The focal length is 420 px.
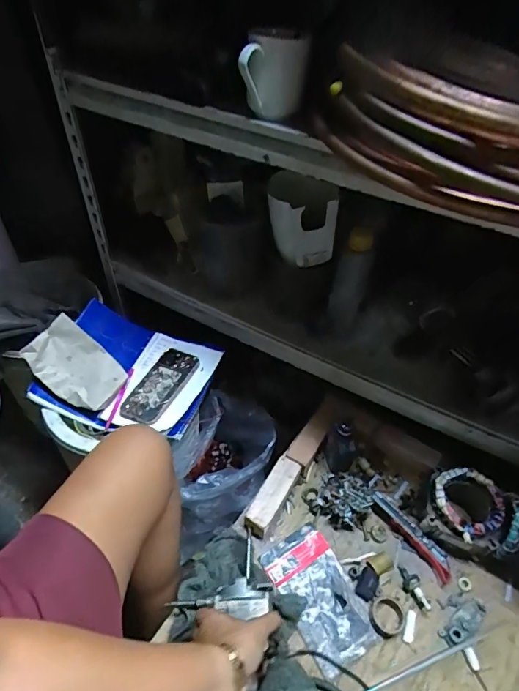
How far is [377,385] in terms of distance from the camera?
2.540 feet

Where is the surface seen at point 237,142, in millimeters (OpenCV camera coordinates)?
(-30, -269, 557)

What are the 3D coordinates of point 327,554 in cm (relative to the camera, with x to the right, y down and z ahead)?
(10.2, 31.6, 63.6)

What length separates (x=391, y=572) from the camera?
63.2cm

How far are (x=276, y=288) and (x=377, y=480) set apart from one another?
0.399 m

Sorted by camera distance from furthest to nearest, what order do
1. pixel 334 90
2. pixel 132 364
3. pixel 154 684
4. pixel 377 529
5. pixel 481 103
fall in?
pixel 132 364, pixel 377 529, pixel 334 90, pixel 481 103, pixel 154 684

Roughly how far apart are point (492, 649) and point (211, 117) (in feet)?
2.662

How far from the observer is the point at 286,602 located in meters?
0.579

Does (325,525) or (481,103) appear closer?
(481,103)

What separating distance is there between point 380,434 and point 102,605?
0.504m

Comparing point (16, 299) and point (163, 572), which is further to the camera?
point (16, 299)

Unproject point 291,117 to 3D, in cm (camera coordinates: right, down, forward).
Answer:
(4.3, -31.1, 57.4)

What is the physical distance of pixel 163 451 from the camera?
0.601 metres

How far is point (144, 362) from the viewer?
0.846 meters

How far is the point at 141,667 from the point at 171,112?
24.94 inches

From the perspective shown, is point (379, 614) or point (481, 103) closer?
point (481, 103)

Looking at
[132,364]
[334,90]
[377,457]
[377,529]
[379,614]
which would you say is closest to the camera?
[334,90]

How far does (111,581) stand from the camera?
0.449 meters

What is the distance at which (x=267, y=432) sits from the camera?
2.746 ft

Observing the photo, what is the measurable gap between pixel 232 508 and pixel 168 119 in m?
0.703

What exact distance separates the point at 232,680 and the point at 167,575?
0.279 metres

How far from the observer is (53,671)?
27.5cm

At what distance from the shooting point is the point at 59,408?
758mm
